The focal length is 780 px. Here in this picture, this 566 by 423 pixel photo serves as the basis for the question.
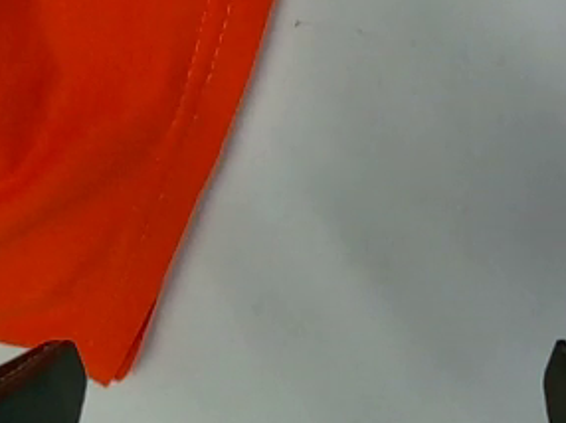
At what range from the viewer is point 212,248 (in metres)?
0.253

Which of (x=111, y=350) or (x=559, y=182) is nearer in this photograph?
(x=559, y=182)

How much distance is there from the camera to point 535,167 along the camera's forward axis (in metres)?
0.234

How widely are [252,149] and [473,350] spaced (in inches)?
3.97

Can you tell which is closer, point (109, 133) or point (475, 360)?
point (109, 133)

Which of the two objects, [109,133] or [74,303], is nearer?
[109,133]

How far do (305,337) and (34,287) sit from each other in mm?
91

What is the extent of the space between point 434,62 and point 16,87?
4.79 inches

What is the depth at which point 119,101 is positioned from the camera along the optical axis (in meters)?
0.233

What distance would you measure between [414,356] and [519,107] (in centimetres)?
9.1

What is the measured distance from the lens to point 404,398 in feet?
0.884

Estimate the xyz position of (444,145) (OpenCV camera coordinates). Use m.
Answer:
(0.048, -0.020, 0.234)

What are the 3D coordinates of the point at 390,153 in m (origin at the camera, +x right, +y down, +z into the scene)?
(0.033, -0.017, 0.236)

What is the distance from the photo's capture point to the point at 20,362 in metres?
0.130

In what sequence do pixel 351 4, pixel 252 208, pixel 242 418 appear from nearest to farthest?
1. pixel 351 4
2. pixel 252 208
3. pixel 242 418

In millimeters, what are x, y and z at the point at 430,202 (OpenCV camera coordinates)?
(46, -3, 241)

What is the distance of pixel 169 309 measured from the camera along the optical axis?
26.3 centimetres

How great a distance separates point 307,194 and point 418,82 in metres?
0.048

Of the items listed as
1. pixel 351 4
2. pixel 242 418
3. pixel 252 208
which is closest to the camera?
pixel 351 4

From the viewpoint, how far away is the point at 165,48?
8.91 inches

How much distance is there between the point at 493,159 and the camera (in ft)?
0.767

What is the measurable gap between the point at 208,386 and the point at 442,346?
8.3cm

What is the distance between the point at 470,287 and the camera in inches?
9.88
